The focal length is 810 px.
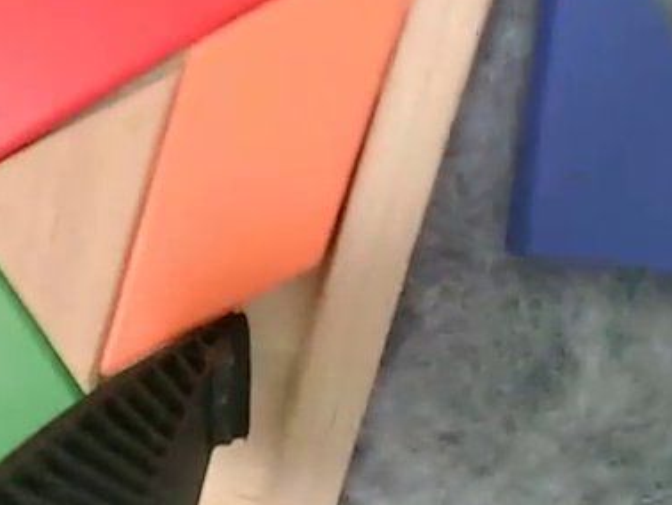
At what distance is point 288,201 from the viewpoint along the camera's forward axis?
0.122 m

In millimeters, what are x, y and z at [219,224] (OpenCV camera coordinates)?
(-18, -4, 122)

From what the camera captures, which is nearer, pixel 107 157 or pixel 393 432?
pixel 107 157

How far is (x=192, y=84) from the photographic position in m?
0.117

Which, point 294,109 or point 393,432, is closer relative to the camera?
point 294,109

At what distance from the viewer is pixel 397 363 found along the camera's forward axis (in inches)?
5.49

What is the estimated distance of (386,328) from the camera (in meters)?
0.129

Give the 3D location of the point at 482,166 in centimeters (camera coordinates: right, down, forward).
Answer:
(2.3, -1.4, 13.1)

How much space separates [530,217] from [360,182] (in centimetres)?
2.7

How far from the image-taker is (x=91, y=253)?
125mm

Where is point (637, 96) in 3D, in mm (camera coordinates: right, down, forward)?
(45, -24, 125)

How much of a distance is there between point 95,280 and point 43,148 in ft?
0.072

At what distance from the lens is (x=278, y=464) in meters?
0.136

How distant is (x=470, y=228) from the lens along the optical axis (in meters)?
0.134

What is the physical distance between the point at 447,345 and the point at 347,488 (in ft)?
0.102

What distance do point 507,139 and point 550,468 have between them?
0.059 m

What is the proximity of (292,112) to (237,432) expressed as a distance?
0.048 m

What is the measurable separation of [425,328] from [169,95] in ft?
0.188

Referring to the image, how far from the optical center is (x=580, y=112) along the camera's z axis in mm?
124

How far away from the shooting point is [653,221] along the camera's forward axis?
129 mm
